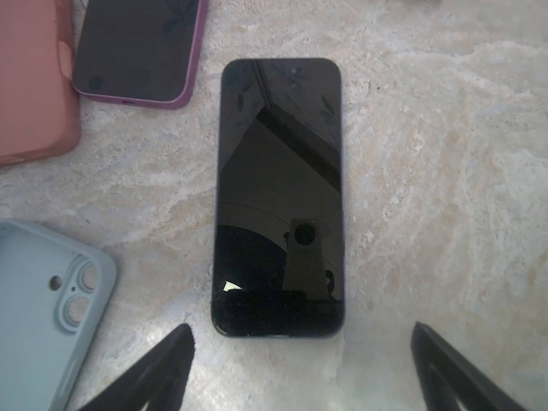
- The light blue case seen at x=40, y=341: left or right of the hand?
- left
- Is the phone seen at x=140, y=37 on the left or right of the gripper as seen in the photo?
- left
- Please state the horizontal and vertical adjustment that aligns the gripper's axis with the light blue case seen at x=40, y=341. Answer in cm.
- 14.1 cm to the left, 3.0 cm down
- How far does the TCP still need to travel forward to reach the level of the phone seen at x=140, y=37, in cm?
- 11.1 cm
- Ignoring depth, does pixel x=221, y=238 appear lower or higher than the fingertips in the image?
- higher
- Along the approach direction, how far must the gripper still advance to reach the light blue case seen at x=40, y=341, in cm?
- 2.0 cm
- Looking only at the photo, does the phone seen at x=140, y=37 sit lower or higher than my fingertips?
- higher
